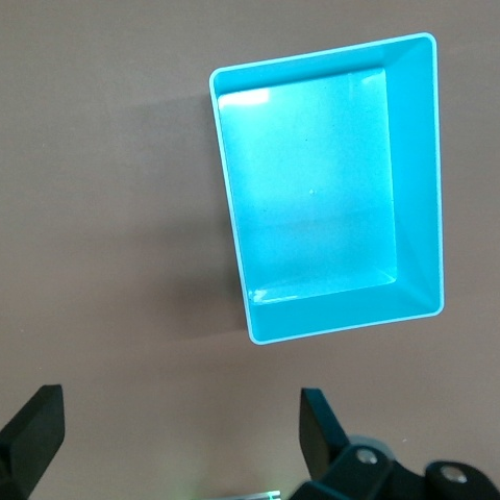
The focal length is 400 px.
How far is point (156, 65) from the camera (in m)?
0.508
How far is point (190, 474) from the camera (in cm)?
65.1
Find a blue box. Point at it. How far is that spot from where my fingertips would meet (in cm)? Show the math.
Where the fingertips would meet: pixel (185, 398), depth ≈ 16.4 cm
Blue box: pixel (328, 134), depth ≈ 52.8 cm
Ahead = object depth − fingertip depth = 52.8 − 16.4 = 36.4 cm
Right of the fingertips ≈ 16.4 cm
Down from the fingertips ≈ -21.3 cm
Total distance = √(ahead² + right² + down²) = √(36.4² + 16.4² + (-21.3)²) = 45.3 cm
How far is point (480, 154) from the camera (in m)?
0.542
